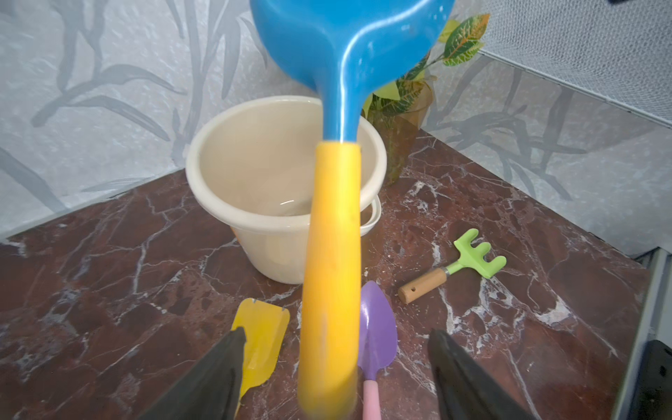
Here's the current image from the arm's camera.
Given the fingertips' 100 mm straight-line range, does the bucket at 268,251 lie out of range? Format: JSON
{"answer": true}
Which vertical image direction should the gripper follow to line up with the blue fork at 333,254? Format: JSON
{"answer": "up"}
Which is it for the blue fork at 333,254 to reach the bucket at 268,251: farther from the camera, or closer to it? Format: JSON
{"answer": "farther"}
